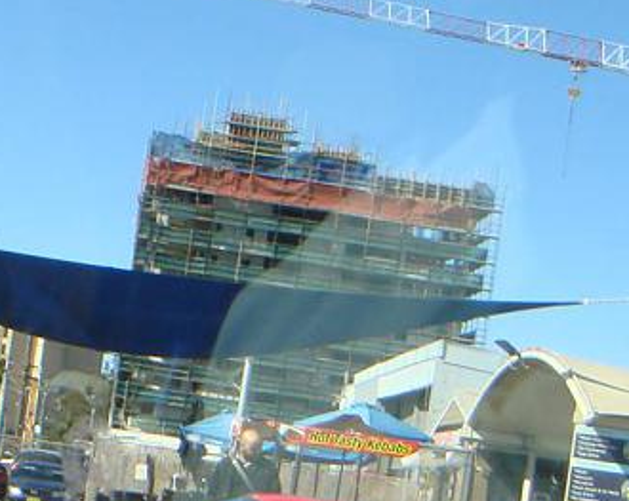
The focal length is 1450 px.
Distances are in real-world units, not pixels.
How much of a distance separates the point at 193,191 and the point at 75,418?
18842 mm

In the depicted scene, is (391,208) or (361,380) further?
(361,380)

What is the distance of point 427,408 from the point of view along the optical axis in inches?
1114

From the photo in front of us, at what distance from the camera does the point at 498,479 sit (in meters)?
24.0

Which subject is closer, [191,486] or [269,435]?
[269,435]

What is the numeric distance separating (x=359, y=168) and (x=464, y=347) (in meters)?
9.06

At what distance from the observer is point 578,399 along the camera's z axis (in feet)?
59.8

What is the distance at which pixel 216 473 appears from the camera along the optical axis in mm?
13641

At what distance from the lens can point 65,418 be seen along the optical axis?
38504mm

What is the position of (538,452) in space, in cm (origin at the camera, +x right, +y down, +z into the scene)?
(364, 328, 2348)

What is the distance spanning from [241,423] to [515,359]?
5.58 m

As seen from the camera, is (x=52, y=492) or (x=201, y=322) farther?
(x=52, y=492)

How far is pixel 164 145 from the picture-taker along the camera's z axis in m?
17.8

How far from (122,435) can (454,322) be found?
8706 millimetres

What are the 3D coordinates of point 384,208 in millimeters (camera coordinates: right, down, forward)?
(883, -532, 18449)

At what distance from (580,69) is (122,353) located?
3797cm

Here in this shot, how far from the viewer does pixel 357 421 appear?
63.1ft

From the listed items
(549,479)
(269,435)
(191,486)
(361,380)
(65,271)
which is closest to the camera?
(65,271)

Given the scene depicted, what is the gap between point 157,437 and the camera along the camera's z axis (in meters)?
20.1

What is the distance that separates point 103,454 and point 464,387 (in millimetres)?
8665

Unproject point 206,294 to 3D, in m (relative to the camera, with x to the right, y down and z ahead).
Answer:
(-0.85, 0.35, 11.46)

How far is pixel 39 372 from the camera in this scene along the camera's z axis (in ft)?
90.7

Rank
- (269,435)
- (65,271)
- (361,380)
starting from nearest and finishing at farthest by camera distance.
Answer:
(65,271) → (269,435) → (361,380)
